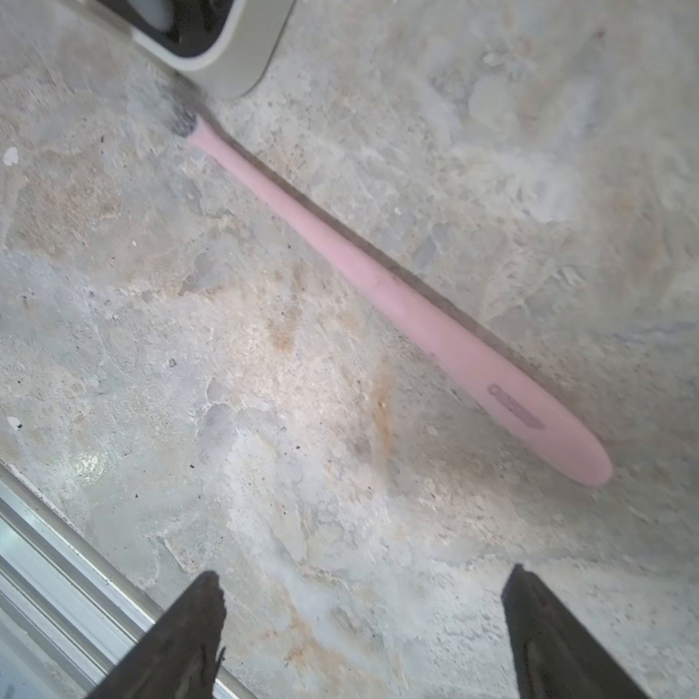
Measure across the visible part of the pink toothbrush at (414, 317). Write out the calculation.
Actual size ≈ 17.6 cm
Edge pixels: (189, 131), (609, 478)
Size in pixels = √((609 − 189)² + (478 − 131)²) = 545 px
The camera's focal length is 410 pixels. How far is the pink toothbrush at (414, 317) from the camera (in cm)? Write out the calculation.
Depth = focal length × actual size / size in pixels = 410 × 17.6 / 545 = 13.2 cm
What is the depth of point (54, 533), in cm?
20.1
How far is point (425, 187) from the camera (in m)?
0.125
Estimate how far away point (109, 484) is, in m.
0.187
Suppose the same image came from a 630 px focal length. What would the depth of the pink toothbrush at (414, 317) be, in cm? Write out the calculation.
Depth = focal length × actual size / size in pixels = 630 × 17.6 / 545 = 20.3 cm
